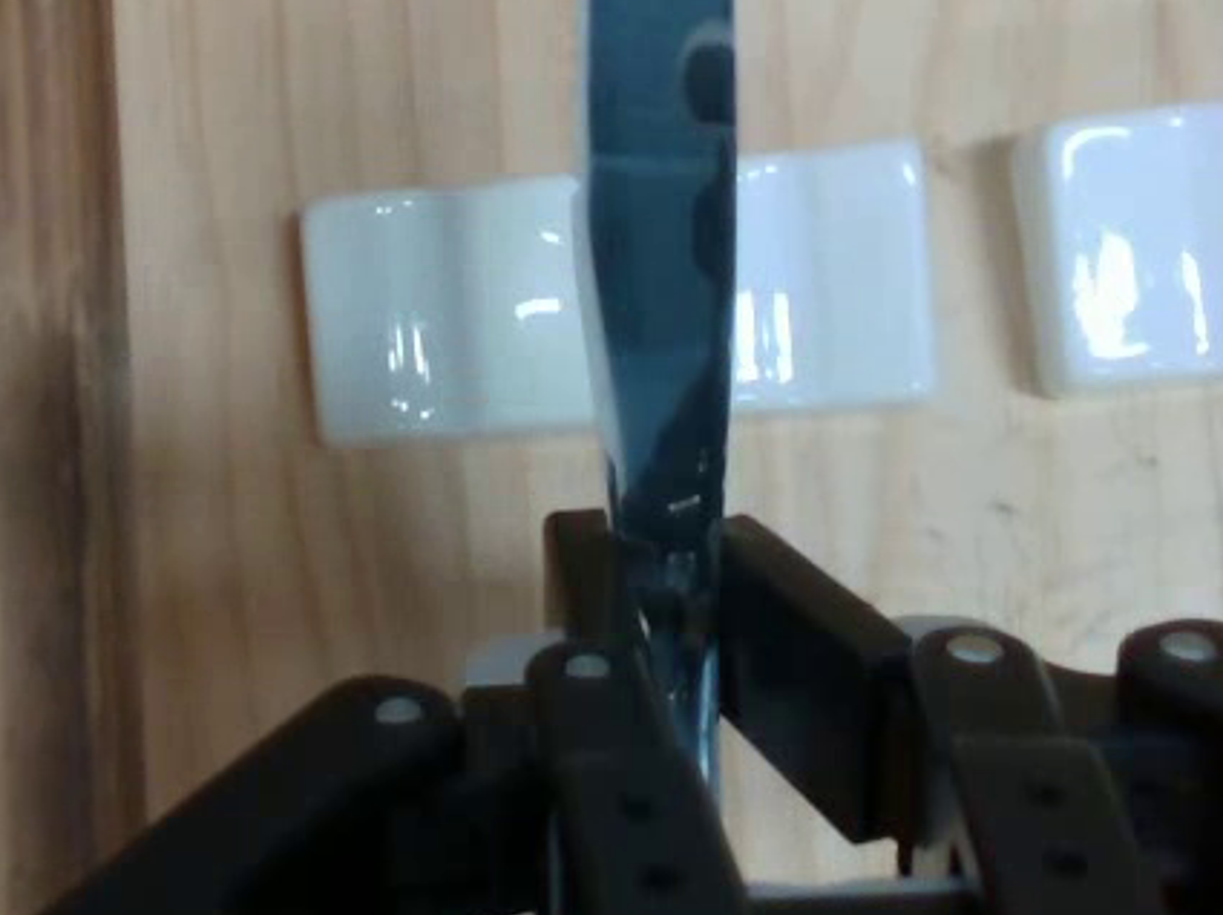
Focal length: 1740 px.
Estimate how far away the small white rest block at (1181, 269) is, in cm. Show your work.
True size ≈ 4.2 cm
Opposite edges: (1162, 111), (1194, 376)
Size in the image = √((1194 - 1162)² + (376 - 111)²) = 267 px
Depth = focal length × true size / size in the image = 1740 × 4.2 / 267 = 27.4 cm
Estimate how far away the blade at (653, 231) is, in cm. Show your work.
True size ≈ 1.5 cm
Opposite edges: (582, 230), (731, 234)
Size in the image = √((731 - 582)² + (234 - 230)²) = 149 px
Depth = focal length × true size / size in the image = 1740 × 1.5 / 149 = 17.5 cm
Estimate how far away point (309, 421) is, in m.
0.31
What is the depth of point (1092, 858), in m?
0.11
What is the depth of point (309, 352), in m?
0.31
